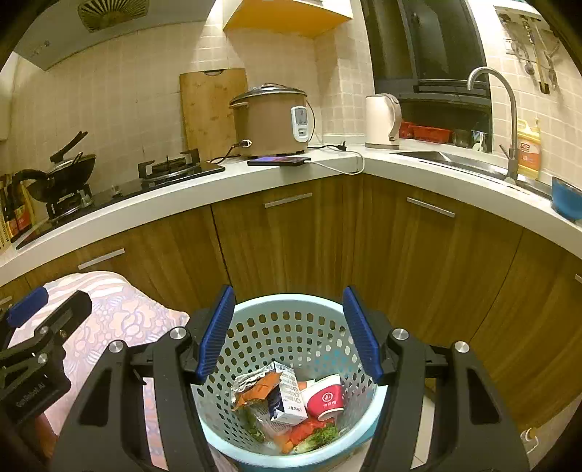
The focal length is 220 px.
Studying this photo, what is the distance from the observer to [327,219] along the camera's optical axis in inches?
26.64

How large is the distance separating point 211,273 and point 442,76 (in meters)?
1.309

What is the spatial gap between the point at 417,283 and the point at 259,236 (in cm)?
47.3

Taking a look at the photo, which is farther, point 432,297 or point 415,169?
point 432,297

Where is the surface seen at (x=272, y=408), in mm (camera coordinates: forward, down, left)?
(298, 294, 30)

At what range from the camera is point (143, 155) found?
2.588 ft

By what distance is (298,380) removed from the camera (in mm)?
422

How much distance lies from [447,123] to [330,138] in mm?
646

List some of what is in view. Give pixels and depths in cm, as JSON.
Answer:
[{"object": "L-shaped counter", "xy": [400, 163], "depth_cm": 49.9}, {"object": "red-and-white paper cup", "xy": [326, 398], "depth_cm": 32.3}, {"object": "orange foil wrapper", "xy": [255, 389], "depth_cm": 28.6}, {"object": "light blue perforated waste basket", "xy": [291, 327], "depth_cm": 37.1}, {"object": "small milk carton", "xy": [286, 403], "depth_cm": 29.6}]

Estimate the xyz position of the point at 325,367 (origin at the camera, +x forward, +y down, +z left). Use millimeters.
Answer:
(379, 255, -67)

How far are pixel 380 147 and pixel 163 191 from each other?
2.650 ft

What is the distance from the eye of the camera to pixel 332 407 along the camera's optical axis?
30.2 centimetres

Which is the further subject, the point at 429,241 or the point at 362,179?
the point at 362,179

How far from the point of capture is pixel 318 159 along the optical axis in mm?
574

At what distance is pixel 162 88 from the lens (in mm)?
707

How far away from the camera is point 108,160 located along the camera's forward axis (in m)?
0.702

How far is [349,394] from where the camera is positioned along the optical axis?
12.03 inches

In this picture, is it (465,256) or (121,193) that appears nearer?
(465,256)
